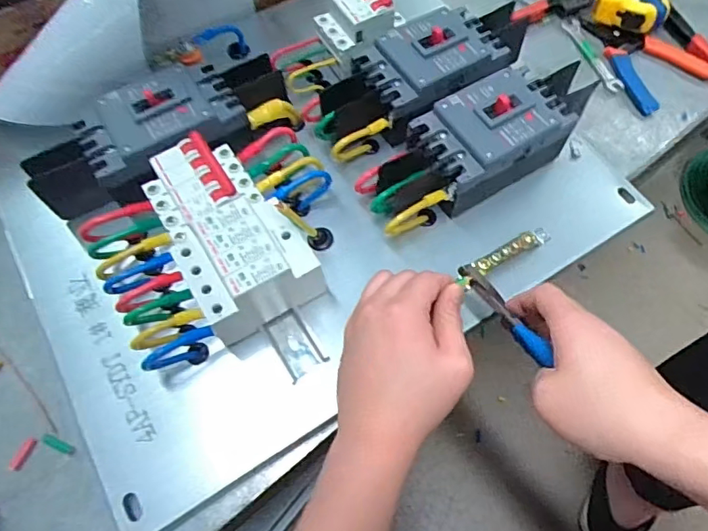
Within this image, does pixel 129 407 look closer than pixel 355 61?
Yes

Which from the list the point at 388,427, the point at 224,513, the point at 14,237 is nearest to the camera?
the point at 388,427

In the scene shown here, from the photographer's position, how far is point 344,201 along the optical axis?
478 millimetres

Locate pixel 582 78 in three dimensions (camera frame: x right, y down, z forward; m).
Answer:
(0.252, -0.206, 0.558)

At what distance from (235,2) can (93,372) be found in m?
0.427

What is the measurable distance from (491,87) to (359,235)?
172mm

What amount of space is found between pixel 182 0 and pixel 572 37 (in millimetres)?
437

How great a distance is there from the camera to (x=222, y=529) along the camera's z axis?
368 mm

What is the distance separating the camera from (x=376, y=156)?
494mm

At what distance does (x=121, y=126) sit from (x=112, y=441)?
0.816ft

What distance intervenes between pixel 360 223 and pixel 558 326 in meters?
0.202

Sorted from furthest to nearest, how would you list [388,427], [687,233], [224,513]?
[687,233] > [224,513] > [388,427]

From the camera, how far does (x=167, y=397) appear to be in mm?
392

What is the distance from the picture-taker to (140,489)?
362mm

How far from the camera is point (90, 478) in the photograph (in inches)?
14.59

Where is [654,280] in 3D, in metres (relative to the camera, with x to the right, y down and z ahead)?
(0.539, 0.028, 0.901)

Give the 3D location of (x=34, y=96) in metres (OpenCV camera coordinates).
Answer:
(-0.277, -0.147, 0.467)

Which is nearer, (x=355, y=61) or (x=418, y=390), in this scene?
(x=418, y=390)

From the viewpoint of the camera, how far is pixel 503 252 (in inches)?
16.68

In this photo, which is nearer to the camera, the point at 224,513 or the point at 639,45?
the point at 224,513

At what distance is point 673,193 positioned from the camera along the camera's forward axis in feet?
3.229

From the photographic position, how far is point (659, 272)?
0.909 meters

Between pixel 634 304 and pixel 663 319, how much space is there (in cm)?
5.0
